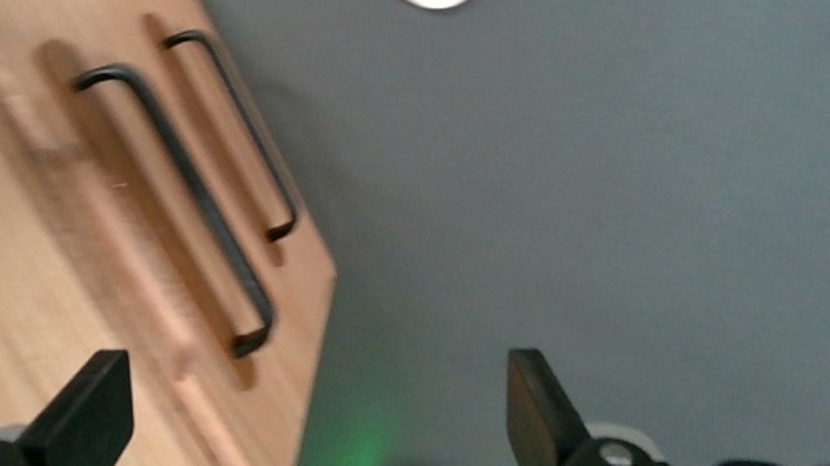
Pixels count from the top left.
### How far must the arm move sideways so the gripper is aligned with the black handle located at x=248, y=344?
Left: 47 millimetres.

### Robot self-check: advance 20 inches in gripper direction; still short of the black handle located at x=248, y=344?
No.

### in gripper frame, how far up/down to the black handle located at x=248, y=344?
Down: 78 millimetres.

